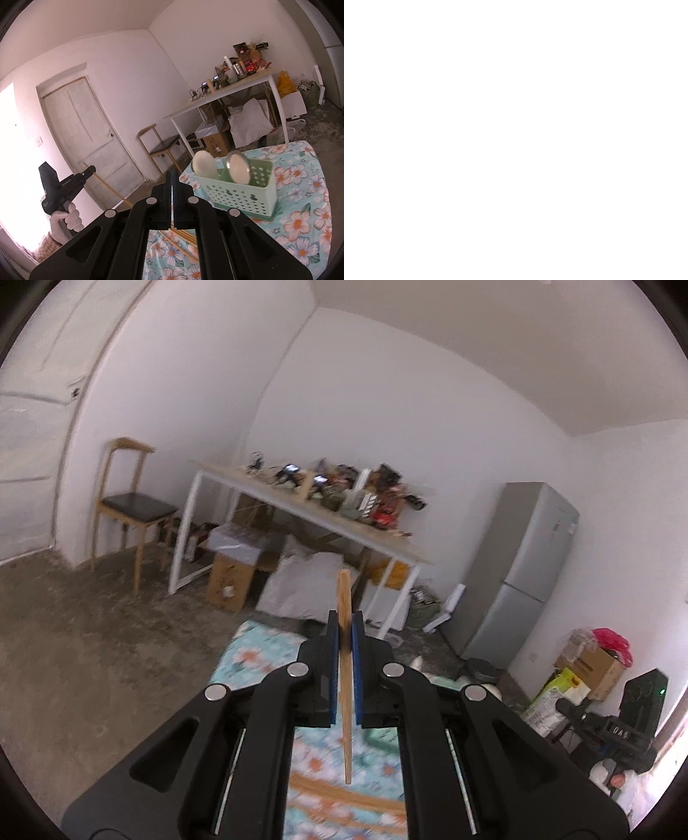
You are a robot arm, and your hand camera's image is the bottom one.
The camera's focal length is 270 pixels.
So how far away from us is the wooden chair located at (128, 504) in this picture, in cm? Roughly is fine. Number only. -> 99
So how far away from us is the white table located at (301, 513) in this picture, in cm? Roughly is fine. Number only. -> 112
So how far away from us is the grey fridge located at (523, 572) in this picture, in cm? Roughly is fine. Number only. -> 180
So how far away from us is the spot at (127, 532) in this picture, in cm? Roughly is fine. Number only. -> 129
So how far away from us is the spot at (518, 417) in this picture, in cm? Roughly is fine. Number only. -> 210
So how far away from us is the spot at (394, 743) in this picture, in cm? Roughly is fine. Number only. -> 34
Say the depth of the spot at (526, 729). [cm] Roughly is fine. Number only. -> 5
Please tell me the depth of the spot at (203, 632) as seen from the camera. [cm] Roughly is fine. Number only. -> 110
